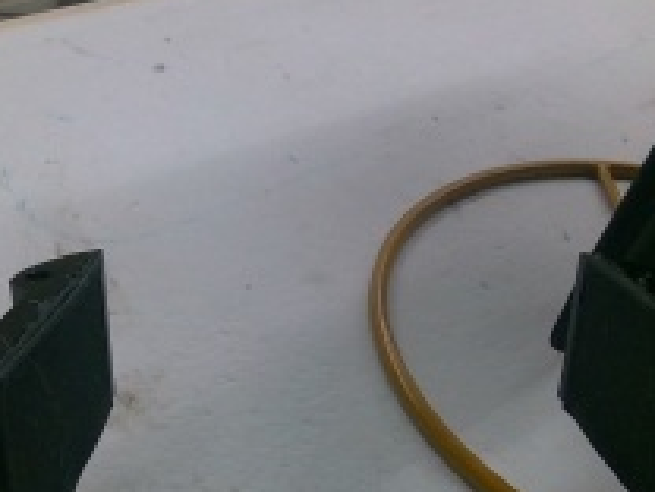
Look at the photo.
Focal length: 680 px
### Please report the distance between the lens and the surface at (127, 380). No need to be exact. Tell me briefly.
I'd estimate 17cm.

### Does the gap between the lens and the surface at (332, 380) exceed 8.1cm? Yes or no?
yes

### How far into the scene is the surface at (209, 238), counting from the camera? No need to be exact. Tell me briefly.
I'd say 22cm.

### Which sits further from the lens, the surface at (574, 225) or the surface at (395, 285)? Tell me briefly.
The surface at (574, 225) is further.

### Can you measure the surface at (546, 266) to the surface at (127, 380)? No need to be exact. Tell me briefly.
Close to 13cm.

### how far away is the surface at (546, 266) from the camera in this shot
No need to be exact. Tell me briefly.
The surface at (546, 266) sits about 22cm away.

